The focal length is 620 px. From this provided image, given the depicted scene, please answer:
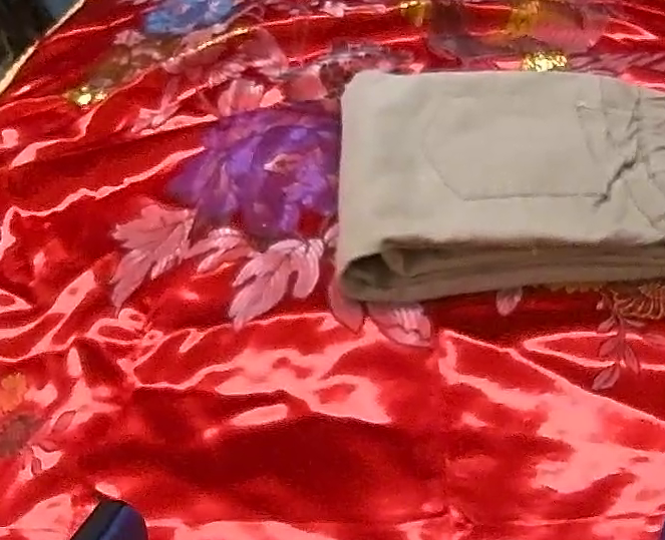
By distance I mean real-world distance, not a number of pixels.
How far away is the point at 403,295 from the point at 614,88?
255 millimetres

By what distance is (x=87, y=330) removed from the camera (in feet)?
1.332

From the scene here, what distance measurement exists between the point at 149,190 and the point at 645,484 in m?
0.425

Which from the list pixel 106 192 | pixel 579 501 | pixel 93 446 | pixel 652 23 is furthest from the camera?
pixel 652 23

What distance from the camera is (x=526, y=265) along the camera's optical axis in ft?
1.171

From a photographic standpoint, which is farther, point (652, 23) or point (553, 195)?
point (652, 23)

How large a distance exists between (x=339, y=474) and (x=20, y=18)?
259.7cm

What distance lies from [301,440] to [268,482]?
1.15 inches

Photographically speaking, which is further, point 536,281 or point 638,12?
point 638,12

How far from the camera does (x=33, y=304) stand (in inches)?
17.27

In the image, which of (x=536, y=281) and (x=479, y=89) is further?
(x=479, y=89)

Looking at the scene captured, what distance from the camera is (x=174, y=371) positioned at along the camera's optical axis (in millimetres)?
364

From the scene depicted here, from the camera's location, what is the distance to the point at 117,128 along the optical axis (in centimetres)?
56.6

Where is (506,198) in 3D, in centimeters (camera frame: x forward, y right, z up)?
(38.1, 11.0, 4.7)

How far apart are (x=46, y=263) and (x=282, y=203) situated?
0.662ft

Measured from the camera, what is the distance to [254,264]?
415mm

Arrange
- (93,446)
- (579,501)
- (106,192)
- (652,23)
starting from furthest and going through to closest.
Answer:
(652,23) → (106,192) → (93,446) → (579,501)

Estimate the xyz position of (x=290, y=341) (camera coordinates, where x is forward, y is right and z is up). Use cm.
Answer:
(36.2, -2.5, -4.2)

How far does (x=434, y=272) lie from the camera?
36.9 centimetres

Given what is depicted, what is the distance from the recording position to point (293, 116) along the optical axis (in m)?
0.538

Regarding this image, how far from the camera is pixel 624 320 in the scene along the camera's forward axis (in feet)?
1.080

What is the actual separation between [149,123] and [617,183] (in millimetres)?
416

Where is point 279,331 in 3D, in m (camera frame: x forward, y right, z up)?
(0.369, -0.032, -0.036)
